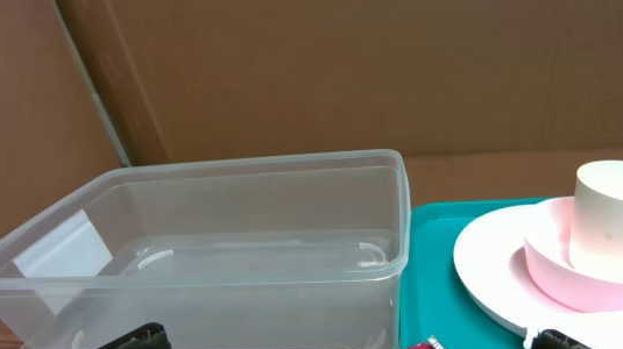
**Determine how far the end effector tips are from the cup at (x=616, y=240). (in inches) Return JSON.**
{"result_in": 11}

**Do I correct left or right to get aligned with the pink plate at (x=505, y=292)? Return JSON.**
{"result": "right"}

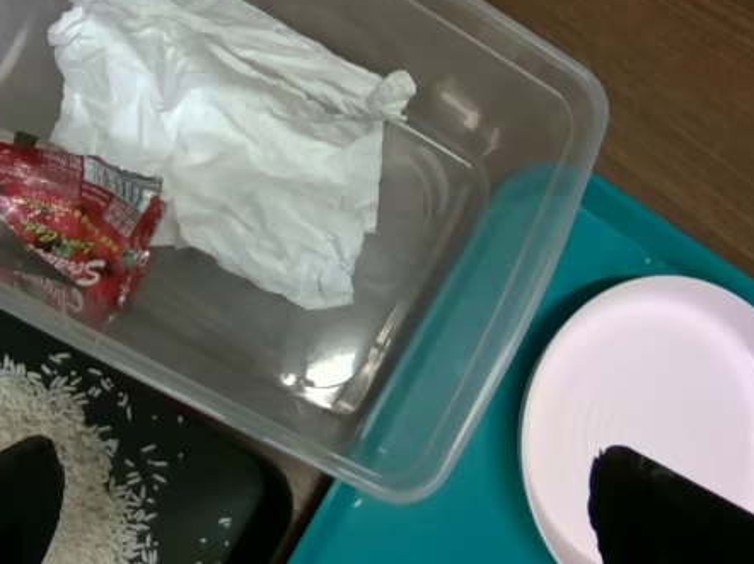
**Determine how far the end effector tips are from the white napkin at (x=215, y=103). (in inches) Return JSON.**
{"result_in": 9}

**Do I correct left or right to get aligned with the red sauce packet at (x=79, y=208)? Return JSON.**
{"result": "left"}

